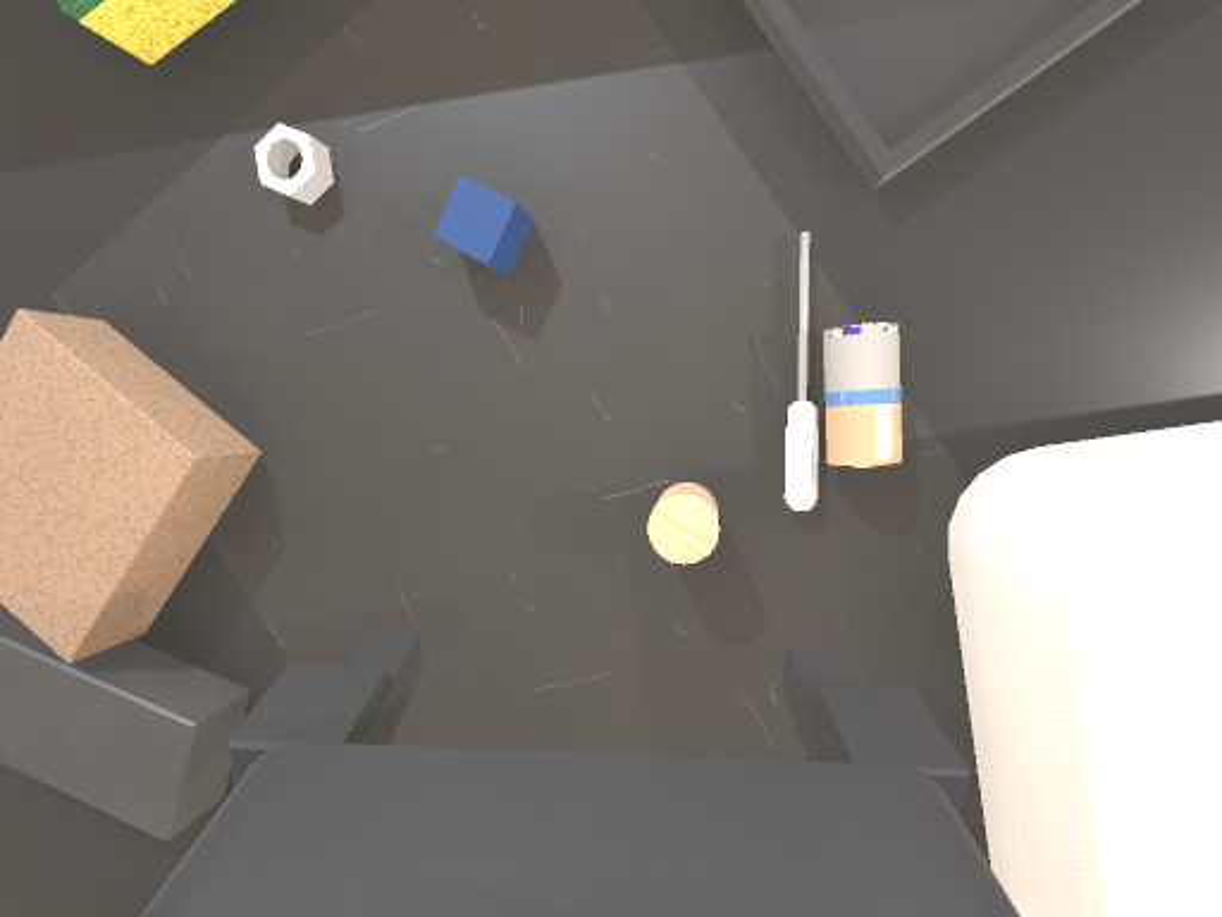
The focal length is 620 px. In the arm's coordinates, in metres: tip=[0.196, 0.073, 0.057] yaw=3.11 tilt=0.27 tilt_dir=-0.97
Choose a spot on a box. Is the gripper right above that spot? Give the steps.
Box: at (101, 481)
Going straight down, the gripper lands at: (641, 568)
Error right in the picture ~ -0.223 m
Error up in the picture ~ 0.029 m
Picture right, in the arm's axes = (cos(yaw), sin(yaw)) = (cos(3.11), sin(3.11)) = (-1.000, 0.032)
Picture up, in the arm's axes = (-sin(yaw), cos(yaw)) = (-0.032, -1.000)
Move = error right * picture right + error up * picture up = -0.223 * (-1.000, 0.032) + 0.029 * (-0.032, -1.000) = (0.222, -0.036) m
Goal = tip + move = (0.196, 0.073) + (0.222, -0.036) = (0.418, 0.037) m
Length of the move = sqrt(0.222**2 + (-0.036)**2) = 0.225 m
Lined up (within 0.02 m)? 0.225 >= 0.02, so no
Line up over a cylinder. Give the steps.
Cylinder: at (683, 524)
Going straight down, the gripper lands at: (641, 568)
Error right in the picture ~ 0.018 m
Error up in the picture ~ 0.028 m
Picture right, in the arm's axes = (cos(yaw), sin(yaw)) = (cos(3.11), sin(3.11)) = (-1.000, 0.032)
Picture up, in the arm's axes = (-sin(yaw), cos(yaw)) = (-0.032, -1.000)
Move = error right * picture right + error up * picture up = 0.018 * (-1.000, 0.032) + 0.028 * (-0.032, -1.000) = (-0.019, -0.027) m
Goal = tip + move = (0.196, 0.073) + (-0.019, -0.027) = (0.177, 0.046) m
Length of the move = sqrt((-0.019)**2 + (-0.027)**2) = 0.033 m
Already lined up (within 0.02 m)? 0.033 >= 0.02, so no
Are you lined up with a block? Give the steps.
Block: at (485, 225)
Going straight down, the gripper lands at: (641, 568)
Error right in the picture ~ -0.063 m
Error up in the picture ~ 0.135 m
Picture right, in the arm's axes = (cos(yaw), sin(yaw)) = (cos(3.11), sin(3.11)) = (-1.000, 0.032)
Picture up, in the arm's axes = (-sin(yaw), cos(yaw)) = (-0.032, -1.000)
Move = error right * picture right + error up * picture up = -0.063 * (-1.000, 0.032) + 0.135 * (-0.032, -1.000) = (0.059, -0.137) m
Goal = tip + move = (0.196, 0.073) + (0.059, -0.137) = (0.255, -0.064) m
Length of the move = sqrt(0.059**2 + (-0.137)**2) = 0.149 m
Lined up (within 0.02 m)? 0.149 >= 0.02, so no
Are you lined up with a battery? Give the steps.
Battery: at (862, 395)
Going straight down, the gripper lands at: (641, 568)
Error right in the picture ~ 0.078 m
Error up in the picture ~ 0.076 m
Picture right, in the arm's axes = (cos(yaw), sin(yaw)) = (cos(3.11), sin(3.11)) = (-1.000, 0.032)
Picture up, in the arm's axes = (-sin(yaw), cos(yaw)) = (-0.032, -1.000)
Move = error right * picture right + error up * picture up = 0.078 * (-1.000, 0.032) + 0.076 * (-0.032, -1.000) = (-0.080, -0.074) m
Goal = tip + move = (0.196, 0.073) + (-0.080, -0.074) = (0.116, -0.001) m
Length of the move = sqrt((-0.080)**2 + (-0.074)**2) = 0.109 m
Lined up (within 0.02 m)? 0.109 >= 0.02, so no
